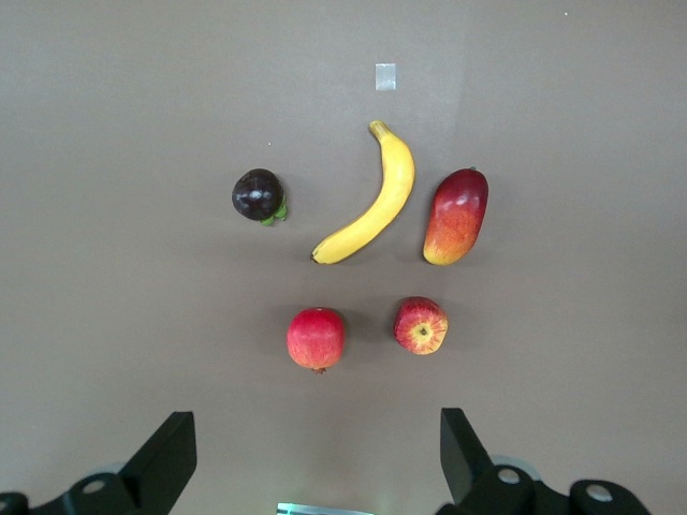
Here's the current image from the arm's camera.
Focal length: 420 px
With only leftward moves allowed in the camera's view, which of the apple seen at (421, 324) or the uniformly red round fruit seen at (316, 335) should be moved to close the gap between them?
Answer: The apple.
To help someone find the banana, should I tell them to look left of the dark red-orange elongated fruit seen at (458, 203) in the image?
Answer: Yes.
If the image is revealed gradually from the bottom up, which of the dark red-orange elongated fruit seen at (458, 203) or the apple appears first?
Answer: The apple.
Would denying that the uniformly red round fruit seen at (316, 335) is to the right of the dark red-orange elongated fruit seen at (458, 203) be a mistake?
Answer: No.
